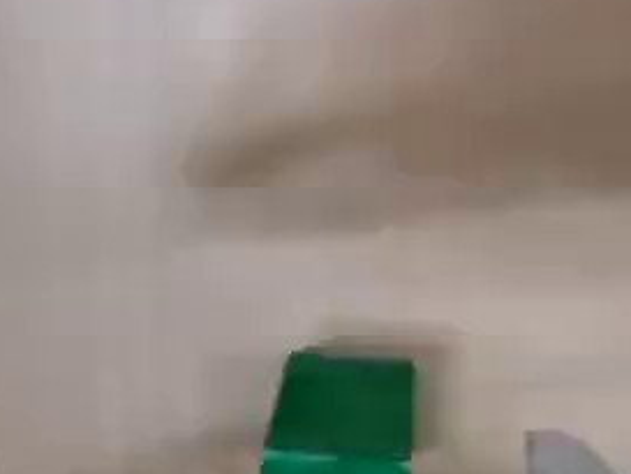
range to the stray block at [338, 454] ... 115mm.
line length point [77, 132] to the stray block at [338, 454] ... 60mm.
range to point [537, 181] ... 122mm.
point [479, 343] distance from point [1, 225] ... 80mm.
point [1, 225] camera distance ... 129mm.
